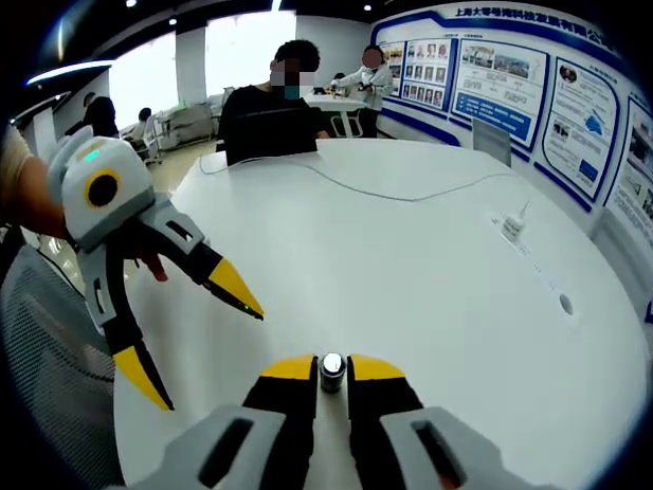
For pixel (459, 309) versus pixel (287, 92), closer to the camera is pixel (459, 309).
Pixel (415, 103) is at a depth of two hundred sixty-three centimetres.
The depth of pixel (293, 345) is seventeen centimetres.
